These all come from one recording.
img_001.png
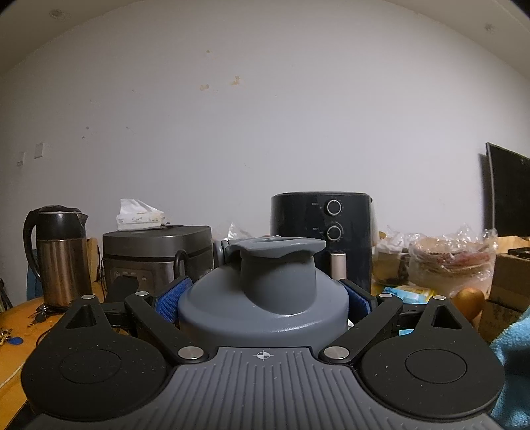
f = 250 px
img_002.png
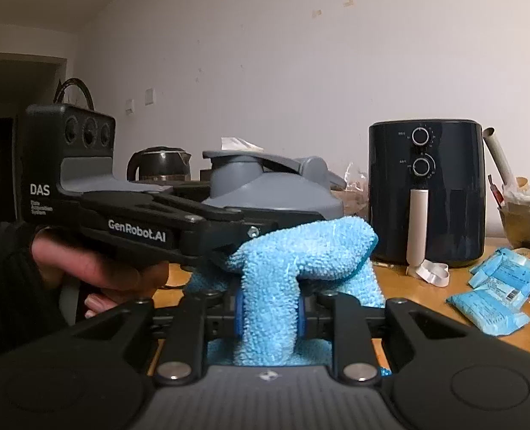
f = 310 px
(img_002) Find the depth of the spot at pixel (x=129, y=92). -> 179.5 cm
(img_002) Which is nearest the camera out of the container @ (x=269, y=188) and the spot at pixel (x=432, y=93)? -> The container @ (x=269, y=188)
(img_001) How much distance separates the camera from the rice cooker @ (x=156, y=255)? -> 46.4 cm
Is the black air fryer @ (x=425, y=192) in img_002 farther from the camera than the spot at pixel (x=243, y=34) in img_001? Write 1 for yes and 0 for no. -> 0
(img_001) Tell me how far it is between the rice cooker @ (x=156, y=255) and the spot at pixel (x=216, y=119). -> 71.7 cm
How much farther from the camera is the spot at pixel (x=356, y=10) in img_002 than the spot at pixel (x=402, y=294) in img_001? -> 45.4 cm
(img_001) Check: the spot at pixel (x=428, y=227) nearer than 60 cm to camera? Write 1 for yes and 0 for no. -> 0
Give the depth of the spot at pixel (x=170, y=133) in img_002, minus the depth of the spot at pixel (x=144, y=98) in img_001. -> 62.7 cm
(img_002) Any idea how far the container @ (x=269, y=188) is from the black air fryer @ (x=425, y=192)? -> 42.1 cm
